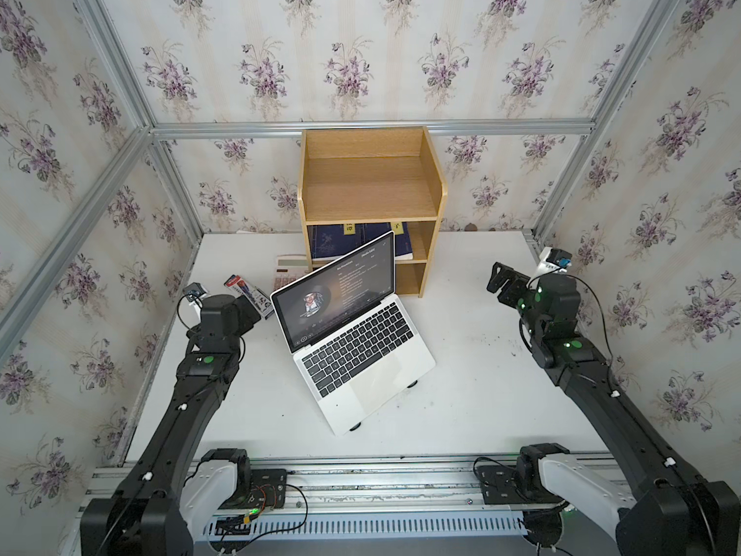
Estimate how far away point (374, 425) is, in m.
0.838
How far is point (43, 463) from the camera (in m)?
0.654
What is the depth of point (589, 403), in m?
0.511
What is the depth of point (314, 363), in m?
0.824
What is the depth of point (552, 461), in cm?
62.8
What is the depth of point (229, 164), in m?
1.079
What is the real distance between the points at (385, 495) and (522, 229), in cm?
96.5
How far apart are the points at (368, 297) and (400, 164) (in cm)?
36.3
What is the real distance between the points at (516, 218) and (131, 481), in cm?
124.1
